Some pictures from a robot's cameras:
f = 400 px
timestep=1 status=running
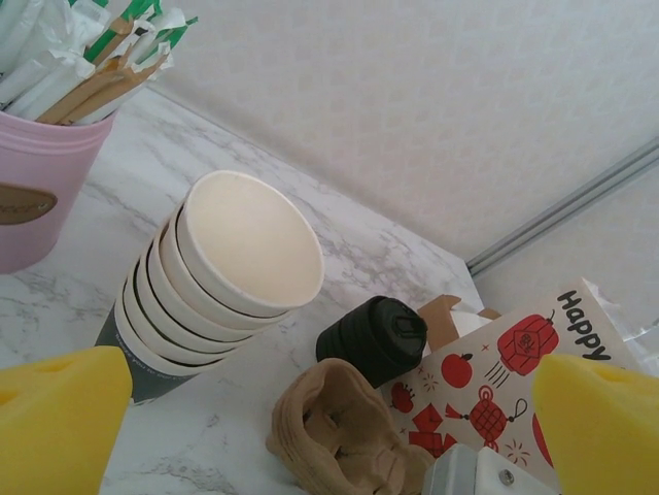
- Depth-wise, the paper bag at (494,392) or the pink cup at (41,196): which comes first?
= pink cup
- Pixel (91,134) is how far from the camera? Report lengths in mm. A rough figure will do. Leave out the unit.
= 240
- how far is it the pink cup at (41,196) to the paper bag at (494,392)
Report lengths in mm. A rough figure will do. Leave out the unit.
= 419
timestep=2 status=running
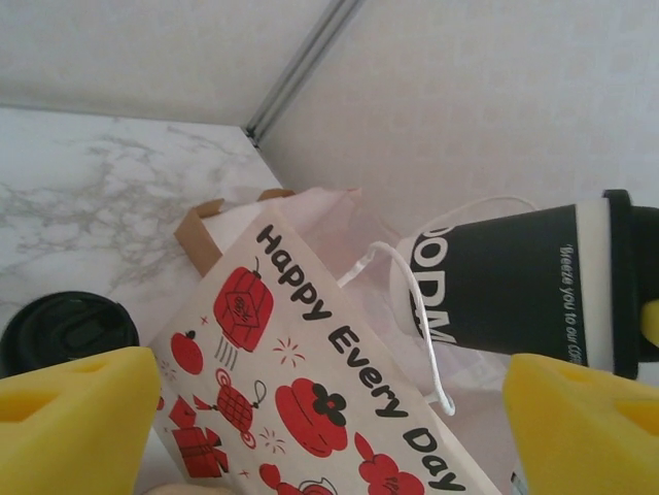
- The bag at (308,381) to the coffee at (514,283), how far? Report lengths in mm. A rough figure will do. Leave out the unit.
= 141
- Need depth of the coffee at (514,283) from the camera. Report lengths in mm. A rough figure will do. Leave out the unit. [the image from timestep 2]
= 184
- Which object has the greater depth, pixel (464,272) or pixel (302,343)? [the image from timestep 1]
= pixel (464,272)
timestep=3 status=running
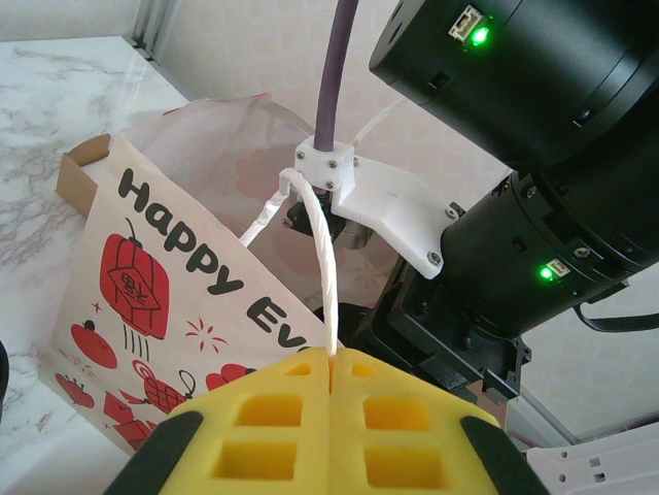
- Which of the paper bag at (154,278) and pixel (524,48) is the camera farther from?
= paper bag at (154,278)
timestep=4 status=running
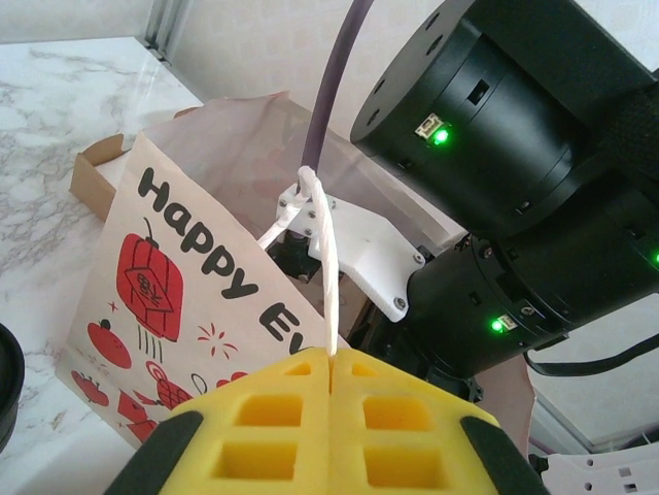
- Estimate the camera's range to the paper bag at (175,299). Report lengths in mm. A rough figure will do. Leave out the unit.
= 190
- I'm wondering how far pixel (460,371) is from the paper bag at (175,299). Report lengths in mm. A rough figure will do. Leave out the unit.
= 136
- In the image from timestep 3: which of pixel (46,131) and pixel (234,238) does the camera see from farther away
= pixel (46,131)
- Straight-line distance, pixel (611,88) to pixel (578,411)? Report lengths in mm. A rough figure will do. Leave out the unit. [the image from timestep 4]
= 722
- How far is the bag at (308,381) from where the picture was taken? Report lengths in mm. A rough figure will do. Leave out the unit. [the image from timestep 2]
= 258
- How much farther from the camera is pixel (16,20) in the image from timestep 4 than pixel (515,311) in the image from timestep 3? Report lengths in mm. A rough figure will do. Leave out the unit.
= 340
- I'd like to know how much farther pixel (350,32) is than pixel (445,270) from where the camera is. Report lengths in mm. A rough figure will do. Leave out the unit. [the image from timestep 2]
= 502
